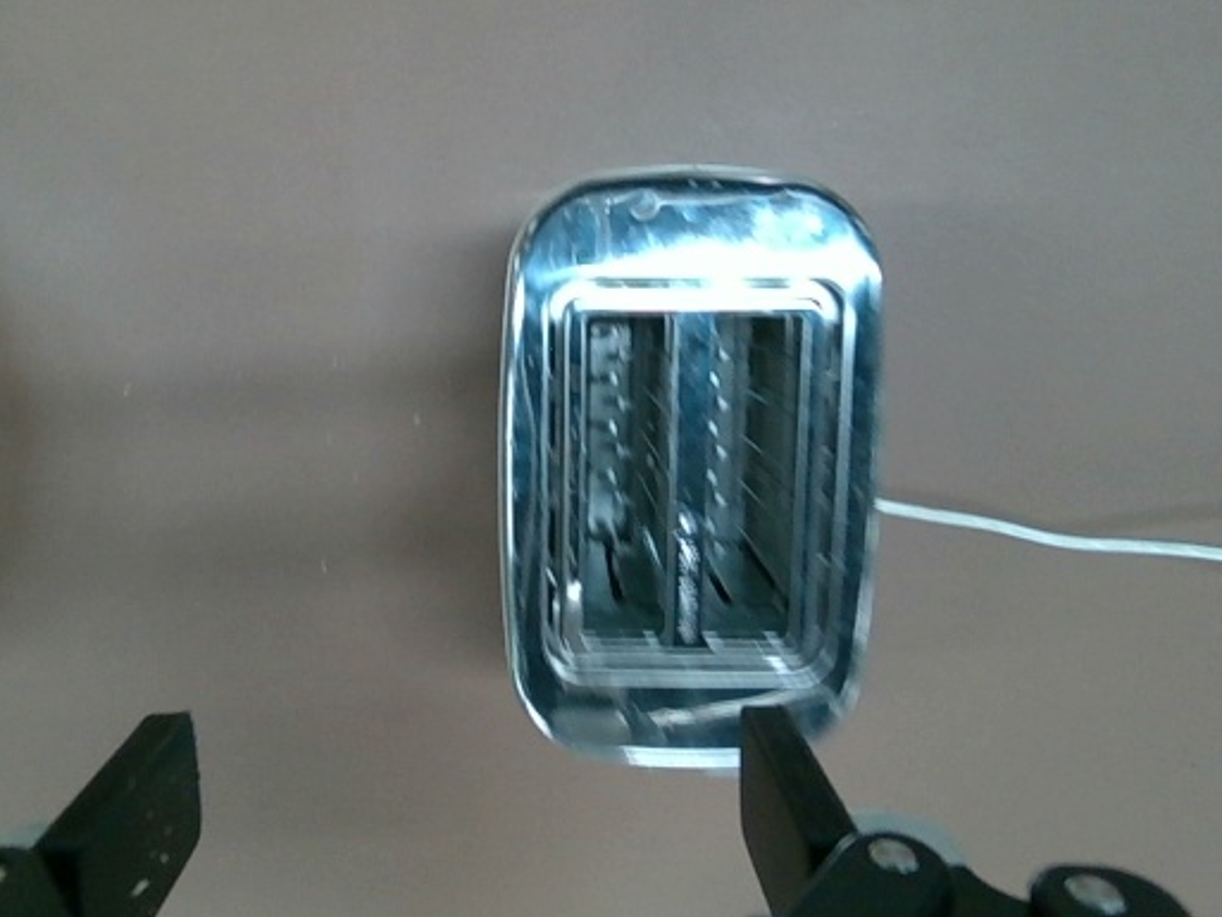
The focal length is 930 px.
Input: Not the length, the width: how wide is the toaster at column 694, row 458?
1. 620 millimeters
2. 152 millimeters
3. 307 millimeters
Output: 2.
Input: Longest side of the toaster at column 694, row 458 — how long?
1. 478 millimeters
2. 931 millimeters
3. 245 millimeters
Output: 3.
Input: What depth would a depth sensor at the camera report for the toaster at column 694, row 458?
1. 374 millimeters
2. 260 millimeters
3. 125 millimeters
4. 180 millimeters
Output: 1.
